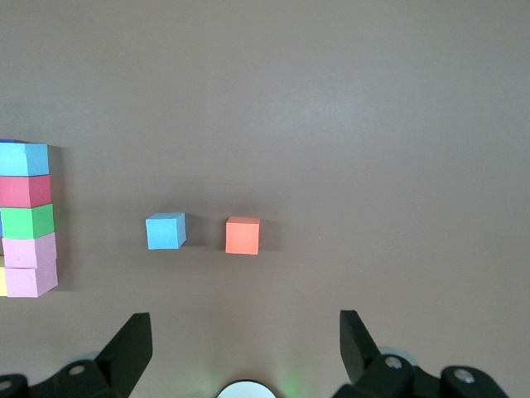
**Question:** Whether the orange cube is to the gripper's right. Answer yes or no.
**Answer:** no

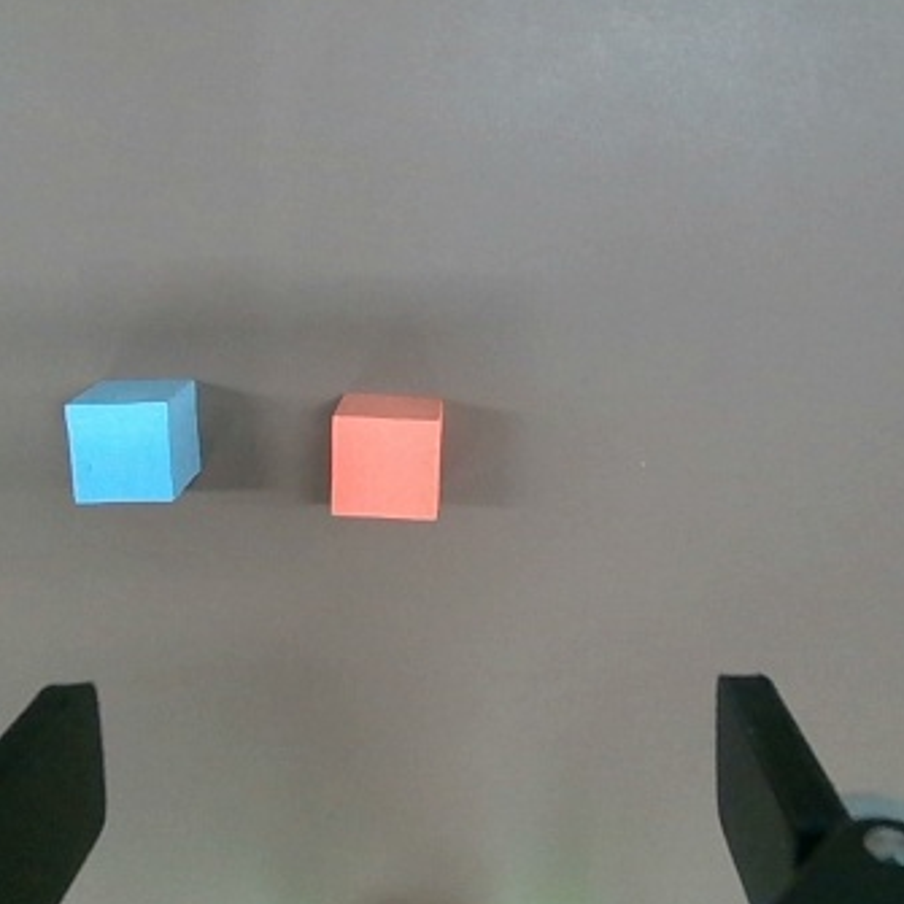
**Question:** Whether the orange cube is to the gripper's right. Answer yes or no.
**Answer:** no

